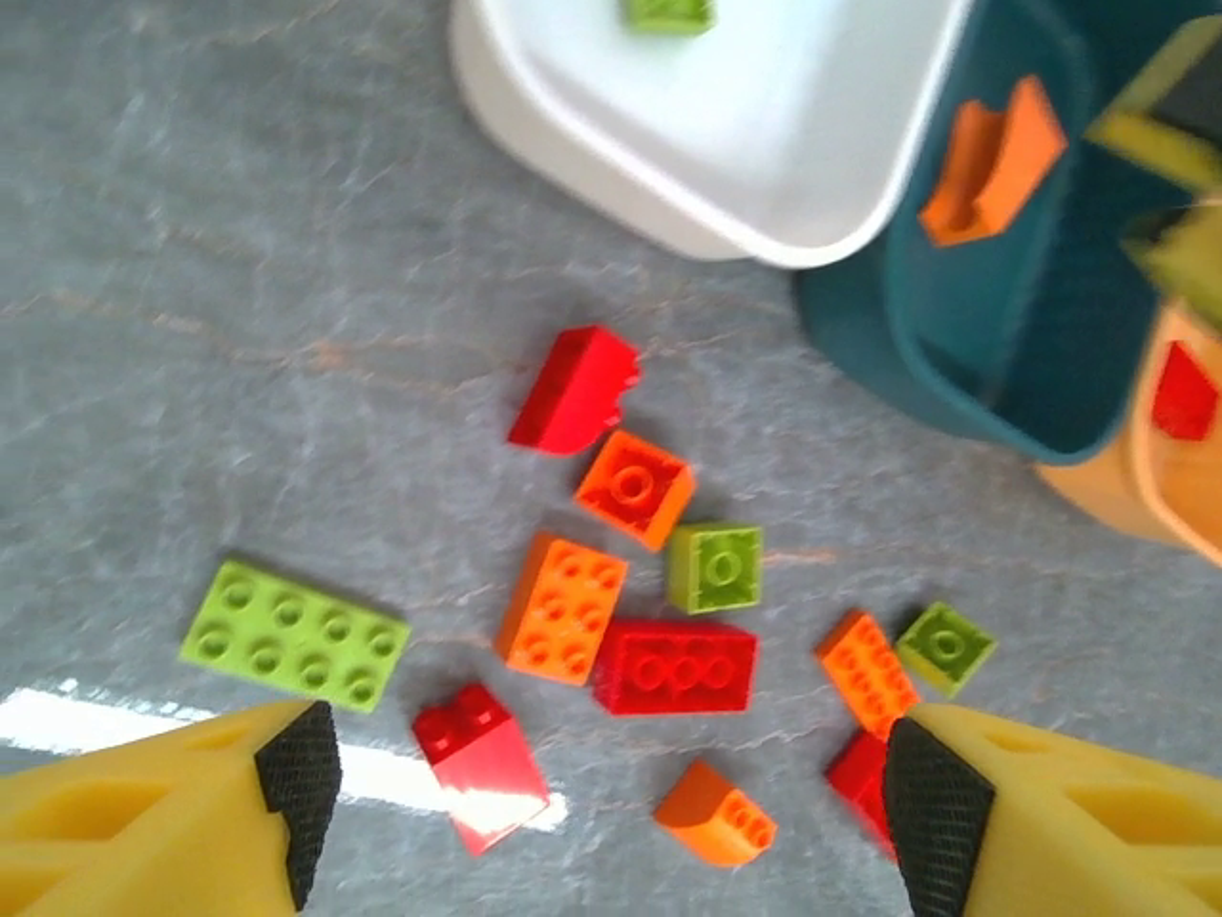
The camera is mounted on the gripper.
> If the camera had to face away from the lime green lego at (264,629), which way would it rotate, right or left?
1) left
2) right
2
> With col = int(2 * x / width), which index would the lime green lego at (264,629) get, column 0 or column 1?
1) column 0
2) column 1
1
> Suppose you tipped the photo onto its side so its top edge faced right. Which of the large orange lego at (569,583) or the red lego at (472,744) would sit nearer the left edge?
1) the red lego
2) the large orange lego
1
